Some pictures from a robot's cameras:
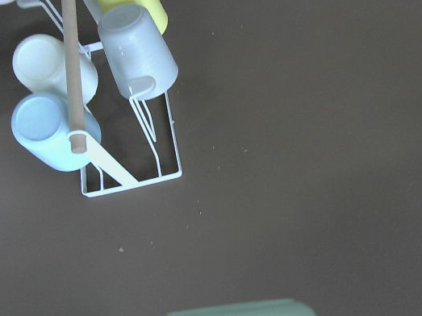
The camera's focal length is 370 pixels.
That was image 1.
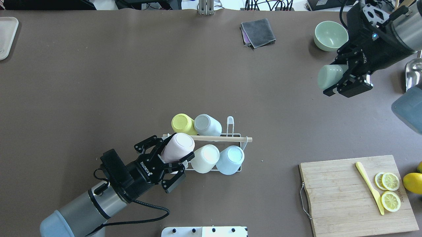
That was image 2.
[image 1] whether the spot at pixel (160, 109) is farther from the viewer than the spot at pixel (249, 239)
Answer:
Yes.
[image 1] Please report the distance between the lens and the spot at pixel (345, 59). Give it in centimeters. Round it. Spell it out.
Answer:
Fifty-two centimetres.
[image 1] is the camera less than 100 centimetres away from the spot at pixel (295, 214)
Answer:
Yes.
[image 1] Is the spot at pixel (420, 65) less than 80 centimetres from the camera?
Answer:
Yes.
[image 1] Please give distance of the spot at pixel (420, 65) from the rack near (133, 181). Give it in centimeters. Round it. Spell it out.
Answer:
Forty-one centimetres.
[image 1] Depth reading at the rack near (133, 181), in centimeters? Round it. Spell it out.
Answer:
Forty-seven centimetres.
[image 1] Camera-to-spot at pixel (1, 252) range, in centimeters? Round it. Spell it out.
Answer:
Forty-nine centimetres.
